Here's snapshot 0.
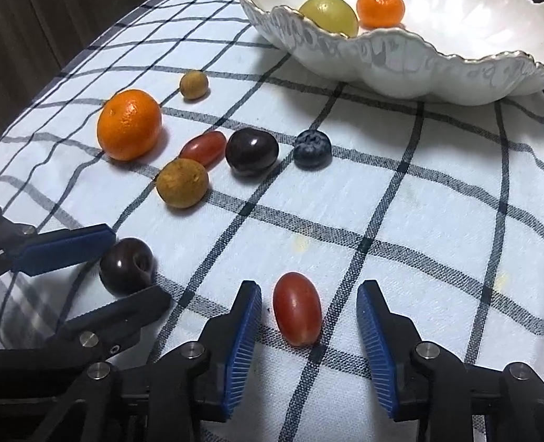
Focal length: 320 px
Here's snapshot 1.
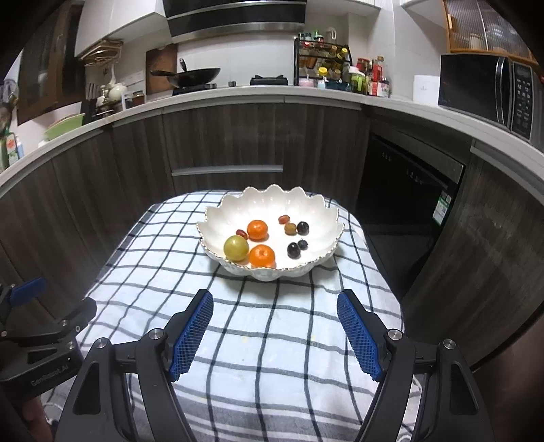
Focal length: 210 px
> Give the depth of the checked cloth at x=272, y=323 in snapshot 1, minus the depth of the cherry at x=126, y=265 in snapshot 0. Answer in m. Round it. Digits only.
0.16
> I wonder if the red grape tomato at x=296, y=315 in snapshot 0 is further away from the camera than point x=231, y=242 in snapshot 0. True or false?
false
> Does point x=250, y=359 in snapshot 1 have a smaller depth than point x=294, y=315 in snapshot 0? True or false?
false
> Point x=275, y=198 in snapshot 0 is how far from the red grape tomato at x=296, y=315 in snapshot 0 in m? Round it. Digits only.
0.07
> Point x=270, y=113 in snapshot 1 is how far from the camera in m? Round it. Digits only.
0.83
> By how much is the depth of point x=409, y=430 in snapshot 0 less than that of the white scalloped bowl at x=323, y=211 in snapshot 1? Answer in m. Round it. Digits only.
0.36
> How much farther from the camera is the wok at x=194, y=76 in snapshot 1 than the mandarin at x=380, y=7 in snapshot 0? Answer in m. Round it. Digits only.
0.63
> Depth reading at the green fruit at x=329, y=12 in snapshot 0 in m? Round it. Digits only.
0.19
